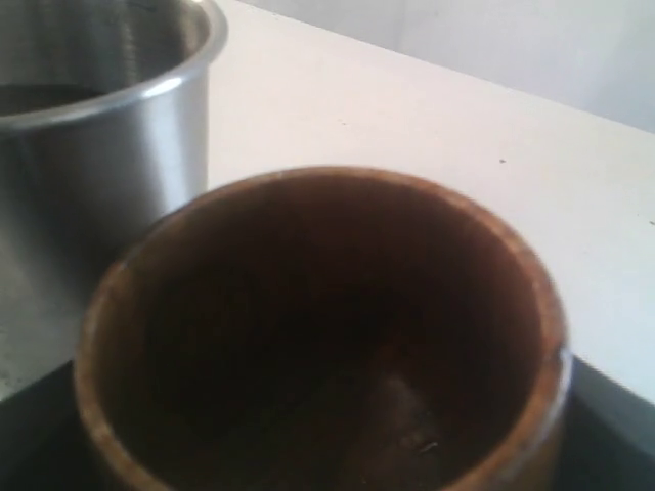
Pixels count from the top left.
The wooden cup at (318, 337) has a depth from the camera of 3.9 in.
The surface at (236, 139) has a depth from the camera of 12.6 in.
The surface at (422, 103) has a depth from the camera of 14.9 in.
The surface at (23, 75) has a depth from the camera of 7.6 in.
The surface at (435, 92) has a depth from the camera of 15.6 in.
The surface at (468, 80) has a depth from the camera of 16.5 in.
